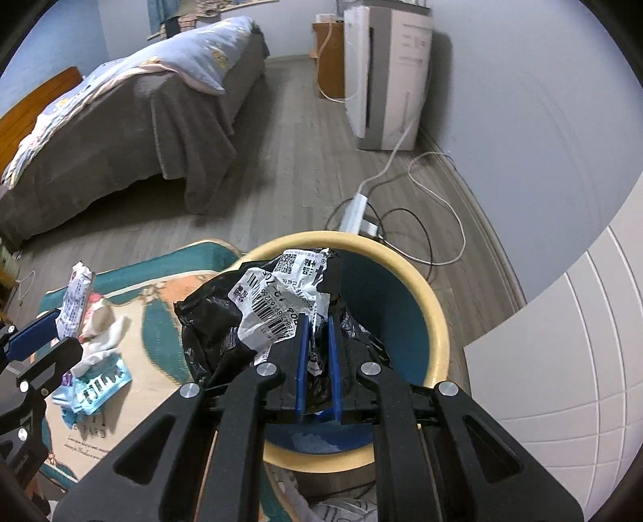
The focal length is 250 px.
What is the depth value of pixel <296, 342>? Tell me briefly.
9.5 cm from the camera.
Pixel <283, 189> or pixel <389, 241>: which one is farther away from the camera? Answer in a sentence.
Pixel <283, 189>, it's more distant.
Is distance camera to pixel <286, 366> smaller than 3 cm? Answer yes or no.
No.
